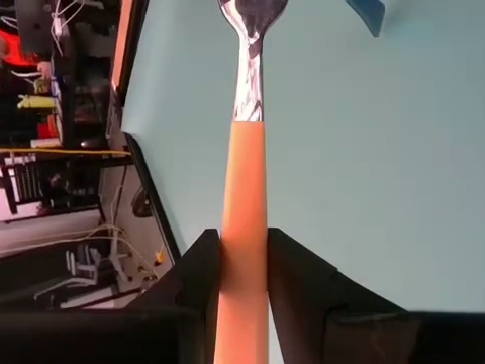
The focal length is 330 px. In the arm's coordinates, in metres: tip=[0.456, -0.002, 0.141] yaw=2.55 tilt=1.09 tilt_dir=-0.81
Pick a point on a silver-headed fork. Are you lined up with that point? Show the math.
Silver-headed fork: pixel (246, 153)
Where the gripper would land if it went straight down: (464, 199)
Gap right in the image ≈ 0.006 m, ignoring height (the point only appears left of the landing spot because of the viewpoint)
Gap up in the image ≈ 0.031 m
Image right, in the arm's axes = (cos(yaw), sin(yaw)) = (cos(2.55), sin(2.55)) = (-0.830, 0.558)
Image up, in the arm's axes = (-sin(yaw), cos(yaw)) = (-0.558, -0.830)
Move = gap right × image right + gap up × image up = 0.006 × (-0.830, 0.558) + 0.031 × (-0.558, -0.830) = (-0.022, -0.022) m
Target = tip + move = (0.456, -0.002) + (-0.022, -0.022) = (0.434, -0.024) m
Length of the move = √((-0.022)² + (-0.022)²) = 0.031 m
Lined up (within 0.02 m)? 0.031 ≥ 0.02, so no
